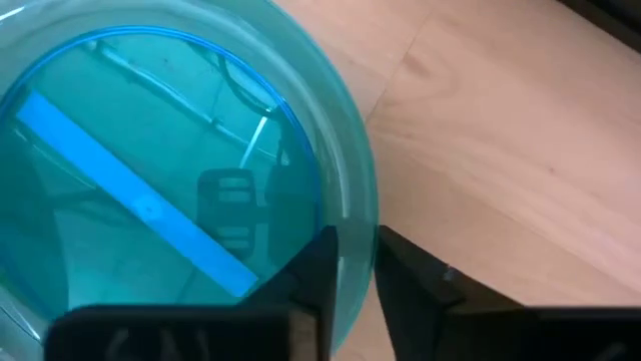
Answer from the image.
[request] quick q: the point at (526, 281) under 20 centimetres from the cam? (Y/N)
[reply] Y.
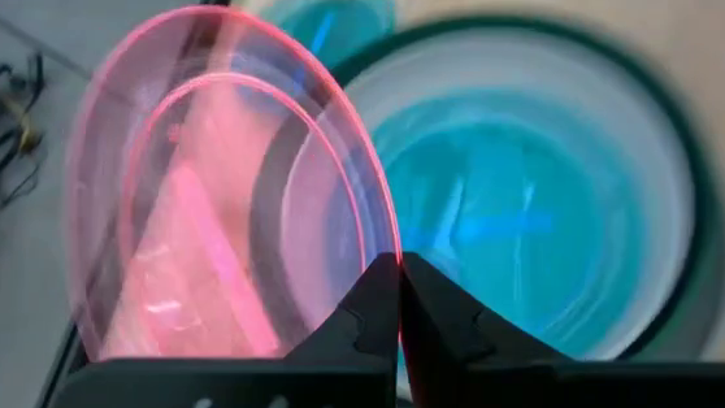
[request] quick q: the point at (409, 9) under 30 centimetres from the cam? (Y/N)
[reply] N.
